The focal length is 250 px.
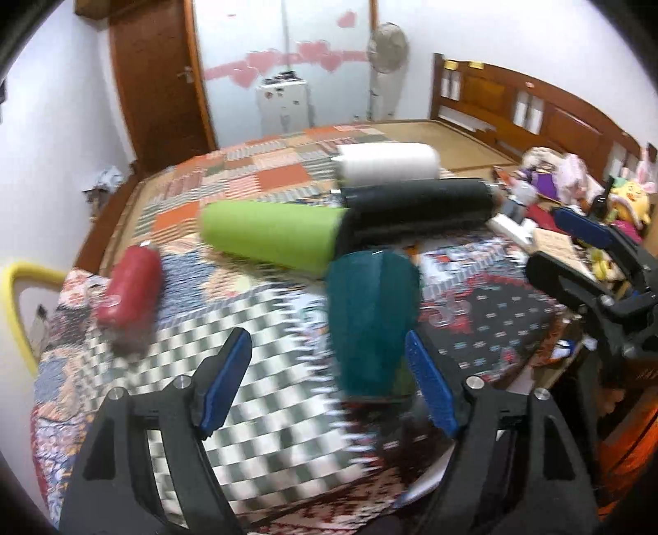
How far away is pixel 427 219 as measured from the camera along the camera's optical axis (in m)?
0.26

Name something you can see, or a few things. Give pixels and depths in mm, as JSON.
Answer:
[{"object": "patchwork quilt", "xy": [263, 412], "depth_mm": 157}]

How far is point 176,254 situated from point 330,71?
2.14m

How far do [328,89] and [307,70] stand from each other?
261 mm

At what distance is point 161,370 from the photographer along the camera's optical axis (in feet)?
0.59

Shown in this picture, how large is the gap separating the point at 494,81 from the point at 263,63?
5.382ft

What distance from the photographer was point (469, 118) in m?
1.18

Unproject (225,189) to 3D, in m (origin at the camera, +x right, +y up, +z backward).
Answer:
(-0.361, 0.262, -0.800)

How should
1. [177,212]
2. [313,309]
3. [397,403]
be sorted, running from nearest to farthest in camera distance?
[397,403] → [313,309] → [177,212]

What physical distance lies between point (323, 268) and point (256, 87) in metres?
2.05

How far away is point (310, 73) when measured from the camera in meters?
1.65

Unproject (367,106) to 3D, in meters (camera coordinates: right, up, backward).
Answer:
(0.354, 1.476, -2.007)

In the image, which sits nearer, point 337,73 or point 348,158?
point 348,158

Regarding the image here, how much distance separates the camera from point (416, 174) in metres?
0.28

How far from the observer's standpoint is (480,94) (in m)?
1.01

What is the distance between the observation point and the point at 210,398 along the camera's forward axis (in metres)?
0.06

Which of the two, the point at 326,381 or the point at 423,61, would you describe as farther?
the point at 423,61

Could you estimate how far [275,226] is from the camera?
22.5 cm
